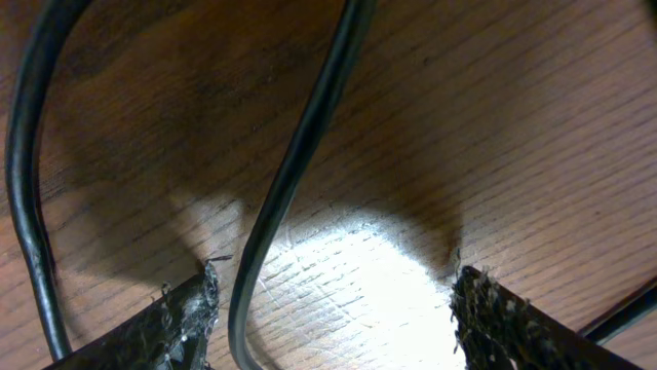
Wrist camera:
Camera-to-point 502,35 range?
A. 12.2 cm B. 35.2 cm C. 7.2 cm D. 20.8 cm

C

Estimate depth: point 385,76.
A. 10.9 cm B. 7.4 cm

B

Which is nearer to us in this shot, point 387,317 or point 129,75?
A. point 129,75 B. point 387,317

A

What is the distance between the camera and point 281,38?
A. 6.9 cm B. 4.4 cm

A

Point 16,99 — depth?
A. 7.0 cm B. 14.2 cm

A

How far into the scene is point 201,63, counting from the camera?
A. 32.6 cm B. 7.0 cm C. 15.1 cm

B

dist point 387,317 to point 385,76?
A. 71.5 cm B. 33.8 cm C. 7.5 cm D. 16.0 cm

C

